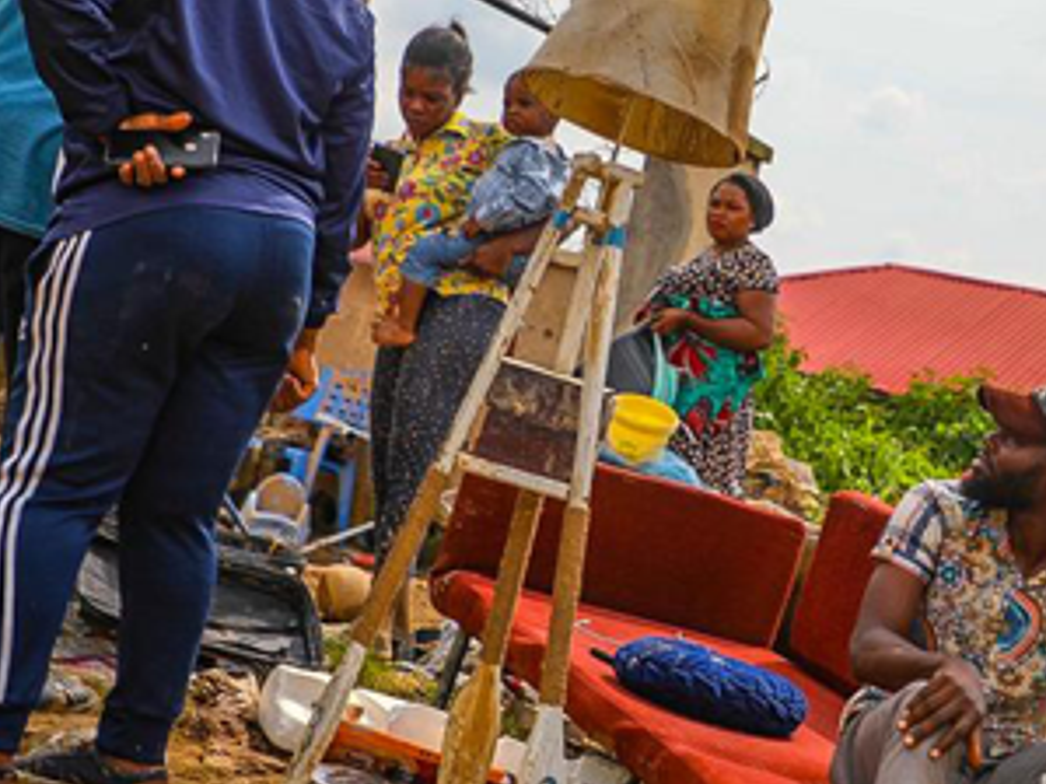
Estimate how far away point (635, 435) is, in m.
5.73
